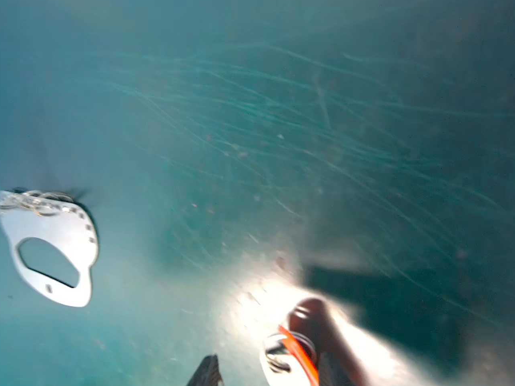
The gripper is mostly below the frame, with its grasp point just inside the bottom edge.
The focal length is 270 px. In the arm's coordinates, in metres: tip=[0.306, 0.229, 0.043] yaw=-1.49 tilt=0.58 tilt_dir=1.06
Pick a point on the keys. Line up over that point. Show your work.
Keys: pixel (288, 380)
Where the gripper would land: (297, 320)
Error right in the picture ≈ -0.002 m
Error up in the picture ≈ -0.027 m
Picture right, in the arm's axes = (cos(yaw), sin(yaw)) = (cos(-1.49), sin(-1.49)) = (0.081, -0.997)
Picture up, in the arm's axes = (-sin(yaw), cos(yaw)) = (0.997, 0.081)
Move = error right * picture right + error up * picture up = -0.002 * (0.081, -0.997) + (-0.027) * (0.997, 0.081) = (-0.027, 0.000) m
Goal = tip + move = (0.306, 0.229) + (-0.027, 0.000) = (0.279, 0.229) m
Length of the move = sqrt((-0.027)^2 + 0.000^2) = 0.027 m
Lined up already (within 0.02 m)? 0.027 >= 0.02, so no
